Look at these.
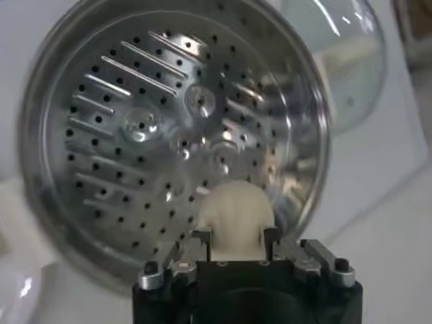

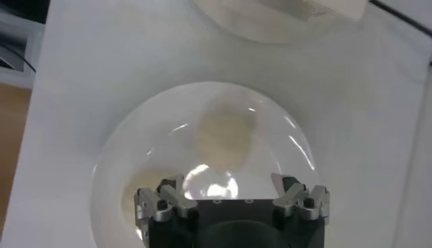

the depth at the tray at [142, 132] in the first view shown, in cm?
Looks like 31.6 centimetres.
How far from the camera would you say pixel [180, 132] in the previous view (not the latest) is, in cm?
Close to 33.1 centimetres.
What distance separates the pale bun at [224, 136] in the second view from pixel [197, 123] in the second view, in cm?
Around 4.2 centimetres.
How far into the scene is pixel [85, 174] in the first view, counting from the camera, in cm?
Pixel [85, 174] in the first view sits about 30.1 centimetres away.
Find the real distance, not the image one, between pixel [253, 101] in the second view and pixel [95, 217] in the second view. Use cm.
The distance is about 25.1 centimetres.
